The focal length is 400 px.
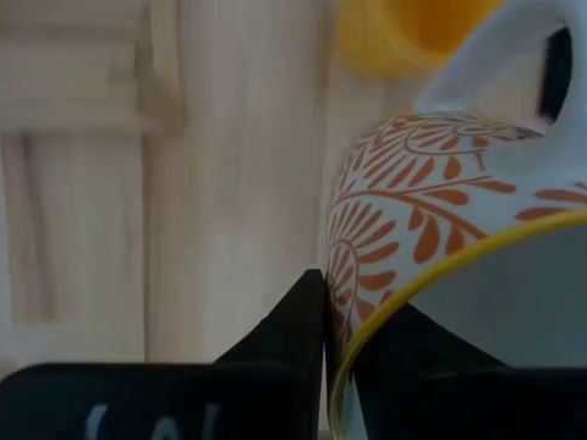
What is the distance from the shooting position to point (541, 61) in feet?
1.137

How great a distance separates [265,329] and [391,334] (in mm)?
23

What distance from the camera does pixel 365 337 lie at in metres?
0.071

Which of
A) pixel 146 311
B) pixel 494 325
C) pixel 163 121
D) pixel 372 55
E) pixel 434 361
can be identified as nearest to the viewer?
pixel 434 361

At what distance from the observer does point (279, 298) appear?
334 millimetres

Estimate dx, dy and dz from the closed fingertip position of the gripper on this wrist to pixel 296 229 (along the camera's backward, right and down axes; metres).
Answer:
(-0.218, -0.010, -0.013)

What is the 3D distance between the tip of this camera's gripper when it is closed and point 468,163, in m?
0.048

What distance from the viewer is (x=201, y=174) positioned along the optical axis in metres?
0.306

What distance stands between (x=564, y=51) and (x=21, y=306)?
0.494 metres

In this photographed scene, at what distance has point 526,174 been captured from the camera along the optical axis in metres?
0.071

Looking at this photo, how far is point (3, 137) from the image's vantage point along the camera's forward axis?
0.278 meters

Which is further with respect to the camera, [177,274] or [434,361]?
[177,274]

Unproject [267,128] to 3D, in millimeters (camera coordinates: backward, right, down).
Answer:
(-311, -20, -71)

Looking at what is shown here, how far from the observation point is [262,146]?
312 mm

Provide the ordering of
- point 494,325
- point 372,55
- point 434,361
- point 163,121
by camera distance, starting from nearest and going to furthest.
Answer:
point 434,361, point 494,325, point 372,55, point 163,121

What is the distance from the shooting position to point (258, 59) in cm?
30.2

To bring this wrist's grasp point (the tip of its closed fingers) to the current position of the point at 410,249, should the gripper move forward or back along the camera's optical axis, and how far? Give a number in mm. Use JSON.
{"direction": "back", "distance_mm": 37}

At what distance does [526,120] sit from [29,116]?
394 mm

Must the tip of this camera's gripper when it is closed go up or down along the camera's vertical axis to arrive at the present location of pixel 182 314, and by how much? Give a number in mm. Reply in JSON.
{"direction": "down", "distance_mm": 56}

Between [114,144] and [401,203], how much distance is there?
0.865 ft

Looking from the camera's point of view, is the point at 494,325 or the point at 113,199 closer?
the point at 494,325

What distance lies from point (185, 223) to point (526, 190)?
0.272m

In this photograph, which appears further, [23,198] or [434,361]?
[23,198]

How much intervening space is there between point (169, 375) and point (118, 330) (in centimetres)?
31.4

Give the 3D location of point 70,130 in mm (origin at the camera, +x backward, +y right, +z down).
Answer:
(-264, -147, -59)

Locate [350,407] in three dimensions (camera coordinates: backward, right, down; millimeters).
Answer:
(-82, 12, 39)

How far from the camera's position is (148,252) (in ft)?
1.011
